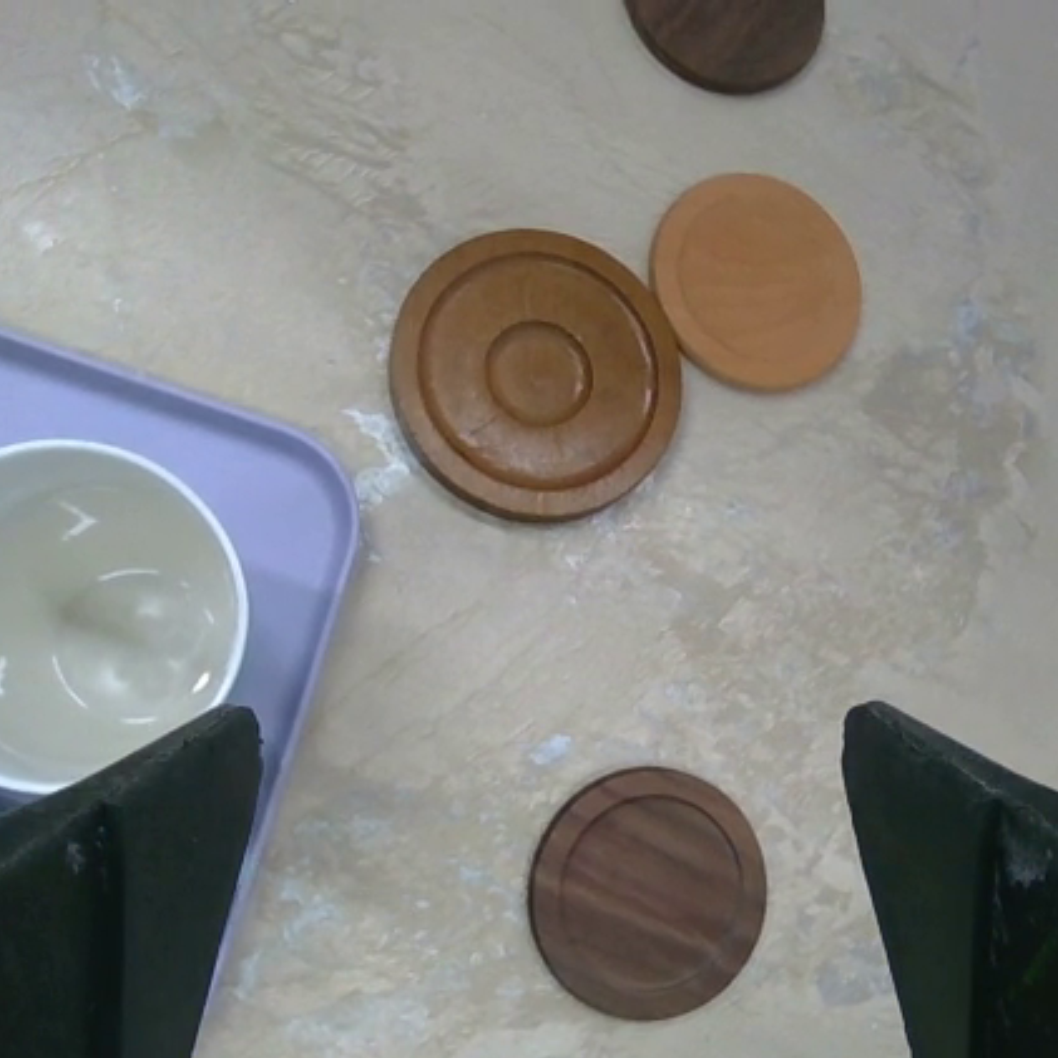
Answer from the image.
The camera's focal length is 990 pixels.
Question: What does the orange-brown coaster seen at <531, 358> measure across? Tell me briefly.
Answer: Maybe 109 mm.

Question: Could you estimate how far the orange-brown coaster seen at <531, 358> is from the camera? Tell me briefly.
Answer: Somewhere near 367 mm.

Question: Can you estimate how wide the dark coaster seen at <649, 890> actually is? Tell me briefly.
Answer: It measures about 88 mm.

